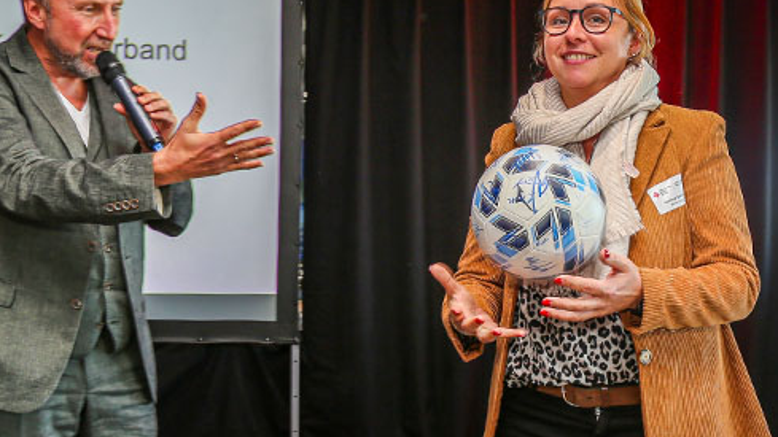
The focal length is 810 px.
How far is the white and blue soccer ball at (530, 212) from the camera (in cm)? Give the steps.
Endpoints: (470, 212), (606, 212)
Real size ≈ 21.5 cm
Apparent size = 606 - 470 = 136 px
Distance = focal length × real size / apparent size = 810 × 21.5 / 136 = 128.1 cm
